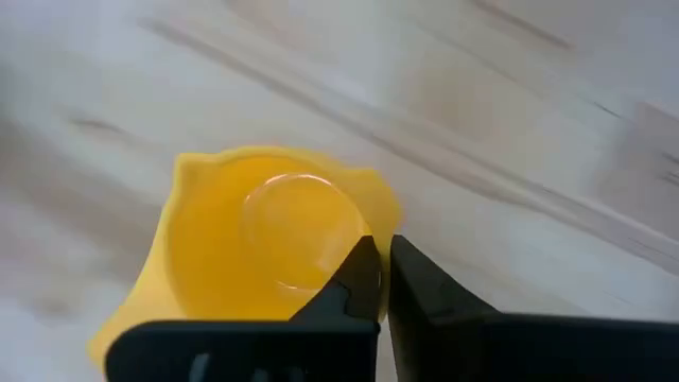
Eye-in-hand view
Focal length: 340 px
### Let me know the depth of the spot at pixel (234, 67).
Approximately 15.4 centimeters.

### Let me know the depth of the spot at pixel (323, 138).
Approximately 14.8 centimeters.

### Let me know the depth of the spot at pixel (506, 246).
Approximately 13.7 centimeters.

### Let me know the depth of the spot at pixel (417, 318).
Approximately 6.3 centimeters.

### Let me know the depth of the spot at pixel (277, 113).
Approximately 15.1 centimeters.

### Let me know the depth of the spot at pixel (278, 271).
Approximately 13.7 centimeters.

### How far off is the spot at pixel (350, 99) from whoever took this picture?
14.6 centimeters or so.

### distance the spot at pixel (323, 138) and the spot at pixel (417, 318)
Close to 9.9 centimeters.

